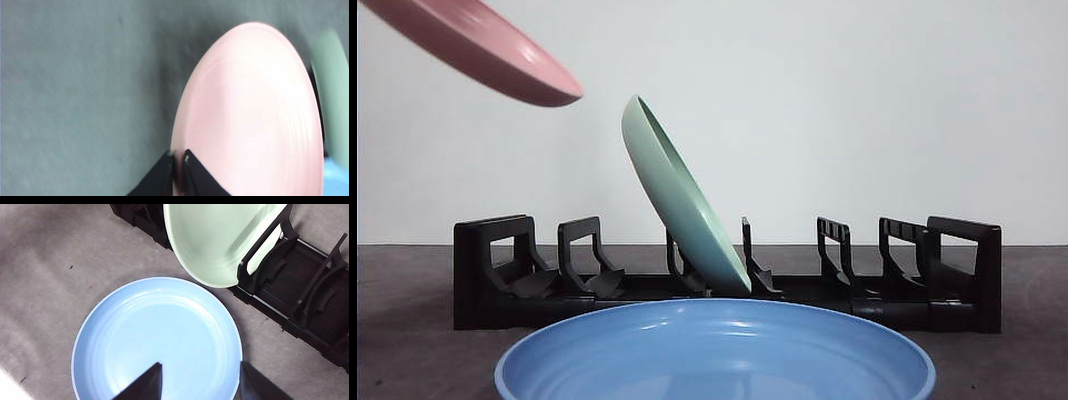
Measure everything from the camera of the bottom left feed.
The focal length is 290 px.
Which way is the blue plate at 158,356 from the gripper, left or right? Return JSON. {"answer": "left"}
How much more must the gripper move forward for its fingers to be level with the rack at 325,309? (Unit: cm) No need to be exact. Return JSON. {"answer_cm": 24}
How far is it, along the gripper's heading, from the fingertips to the blue plate at 158,356? (Unit: cm) No need to be exact. Return JSON. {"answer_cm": 21}
Which way to the rack at 325,309 from the tool tip, left or right? Return JSON. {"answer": "right"}
